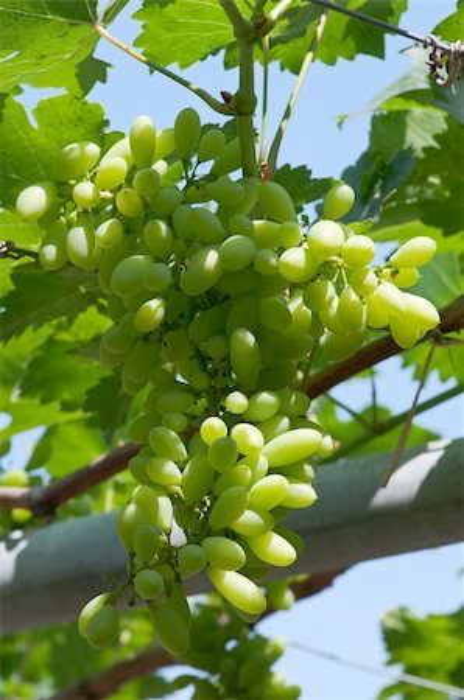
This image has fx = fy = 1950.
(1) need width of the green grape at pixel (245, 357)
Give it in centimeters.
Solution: 1.2cm
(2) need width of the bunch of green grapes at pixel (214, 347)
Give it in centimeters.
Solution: 14.4cm
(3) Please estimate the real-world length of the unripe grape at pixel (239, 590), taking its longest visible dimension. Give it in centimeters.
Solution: 2.7cm
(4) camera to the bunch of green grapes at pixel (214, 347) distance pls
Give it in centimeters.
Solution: 82.3cm
